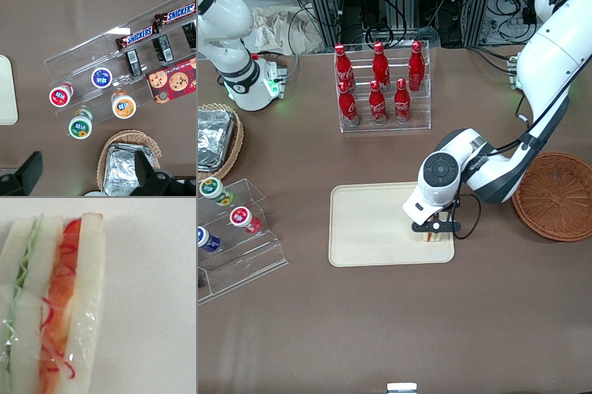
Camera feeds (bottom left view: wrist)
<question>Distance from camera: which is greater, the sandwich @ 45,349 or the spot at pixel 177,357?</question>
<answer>The spot at pixel 177,357.</answer>
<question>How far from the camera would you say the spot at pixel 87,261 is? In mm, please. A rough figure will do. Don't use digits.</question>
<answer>One hundred fifty millimetres.</answer>
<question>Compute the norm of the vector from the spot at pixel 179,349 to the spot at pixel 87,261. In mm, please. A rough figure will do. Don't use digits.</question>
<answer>One hundred ten millimetres.</answer>
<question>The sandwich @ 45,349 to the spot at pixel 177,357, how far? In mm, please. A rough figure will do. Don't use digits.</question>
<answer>One hundred thirty-four millimetres.</answer>
